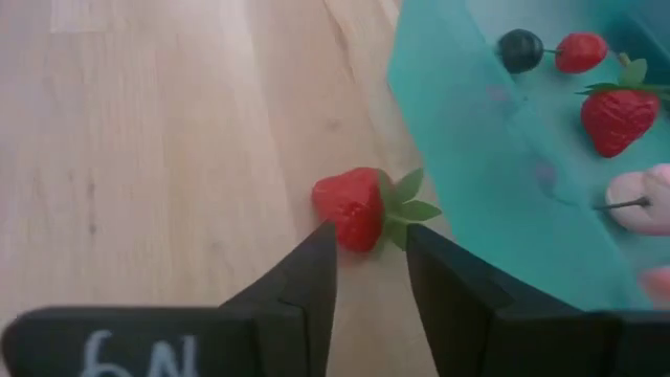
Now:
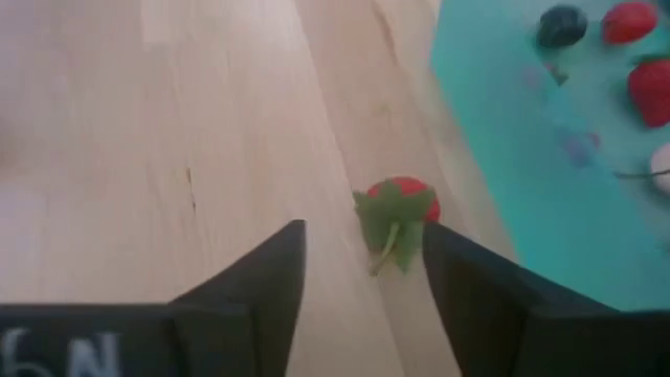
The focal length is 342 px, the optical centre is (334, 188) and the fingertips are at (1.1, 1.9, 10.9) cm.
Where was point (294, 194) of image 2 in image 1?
[221, 205]
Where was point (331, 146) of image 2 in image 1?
[271, 158]
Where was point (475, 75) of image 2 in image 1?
[436, 90]
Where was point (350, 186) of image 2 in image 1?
[288, 201]
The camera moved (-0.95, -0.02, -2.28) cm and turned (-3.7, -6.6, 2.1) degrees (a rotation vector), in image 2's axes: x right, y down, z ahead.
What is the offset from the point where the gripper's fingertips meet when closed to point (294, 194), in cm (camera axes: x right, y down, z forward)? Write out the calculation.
Match in image 1: (221, 205)
Lens distortion: small
Corrected for the turn = (221, 205) rotated by (3.7, 6.6, -2.1) degrees = (264, 186)
Disparity in x = 264 - 294 = -30 px
Pixels from centre = 264 - 334 = -70 px
Depth = (focal length * move right - pixels from centre * move ahead) / disparity = (342 * (-0.95) - (-70) * (-2.28)) / (-30) = (-324.9 - 159.6) / (-30) = -484.5 / (-30) = 16.1 cm
Right of the camera = (x - centre x) * depth / focal length = (294 - 334) * 16.1 / 342 = -1.9 cm
Down from the camera = (y - centre y) * depth / focal length = (194 - 188) * 16.1 / 342 = 0.3 cm
From the fingertips = (right, down, depth) - fingertips = (-1.9, 0.3, 16.1) - (1.1, 1.9, 10.9) = (-3.0, -1.6, 5.2) cm
Between the fingers? no
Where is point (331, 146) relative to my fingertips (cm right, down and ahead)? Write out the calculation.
Match in image 1: (271, 158)
Lens distortion: small
Corrected for the turn = (271, 158) rotated by (3.7, 6.6, -2.1) degrees = (309, 138)
Disparity in x = 309 - 331 = -22 px
Pixels from centre = 309 - 334 = -25 px
Depth = (focal length * move right - pixels from centre * move ahead) / disparity = (342 * (-0.95) - (-25) * (-2.28)) / (-22) = (-324.9 - 57) / (-22) = -381.9 / (-22) = 17.4 cm
Right of the camera = (x - centre x) * depth / focal length = (331 - 334) * 17.4 / 342 = -0.2 cm
Down from the camera = (y - centre y) * depth / focal length = (146 - 188) * 17.4 / 342 = -2.1 cm
From the fingertips = (right, down, depth) - fingertips = (-0.2, -2.1, 17.4) - (1.1, 1.9, 10.9) = (-1.3, -4.0, 6.5) cm
Between the fingers? no
